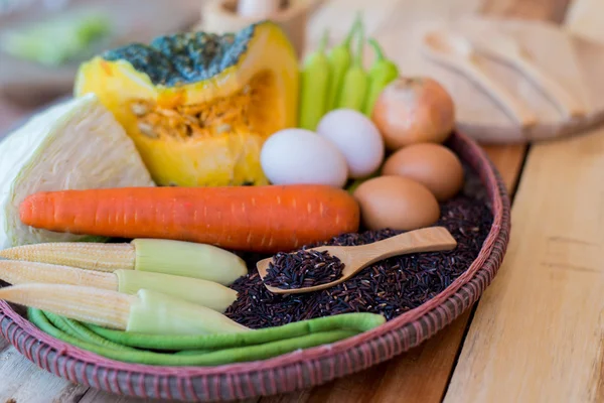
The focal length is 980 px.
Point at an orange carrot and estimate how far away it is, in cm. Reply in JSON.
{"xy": [201, 215], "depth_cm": 60.4}
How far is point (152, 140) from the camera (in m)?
0.660
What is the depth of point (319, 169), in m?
0.641
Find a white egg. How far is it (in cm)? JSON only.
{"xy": [302, 159], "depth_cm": 63.8}
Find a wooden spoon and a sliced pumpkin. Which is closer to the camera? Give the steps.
Wooden spoon: pixel (372, 255), depth: about 56.5 cm
Sliced pumpkin: pixel (199, 100), depth: about 63.8 cm
Depths: 56.5 < 63.8
Closer: wooden spoon
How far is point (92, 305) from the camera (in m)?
0.517
